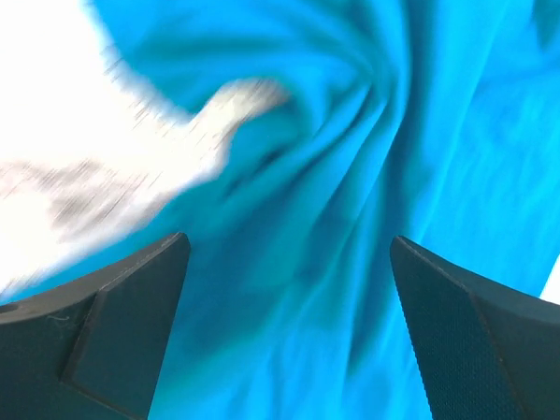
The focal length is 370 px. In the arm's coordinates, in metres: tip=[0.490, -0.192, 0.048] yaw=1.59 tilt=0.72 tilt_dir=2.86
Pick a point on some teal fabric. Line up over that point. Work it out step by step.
Teal fabric: pixel (437, 125)
Spot straight below the gripper: (271, 224)
Error right in the picture ≈ 0.083 m
Error up in the picture ≈ 0.047 m
Picture right, in the arm's axes = (cos(yaw), sin(yaw)) = (cos(1.59), sin(1.59)) = (-0.019, 1.000)
Picture up, in the arm's axes = (-sin(yaw), cos(yaw)) = (-1.000, -0.019)
Move = error right · picture right + error up · picture up = 0.083 · (-0.019, 1.000) + 0.047 · (-1.000, -0.019) = (-0.049, 0.082) m
Target = tip + move = (0.490, -0.192) + (-0.049, 0.082) = (0.441, -0.110) m
Length of the move = √((-0.049)² + 0.082²) = 0.096 m
Lined up already (within 0.02 m)? 0.096 ≥ 0.02, so no
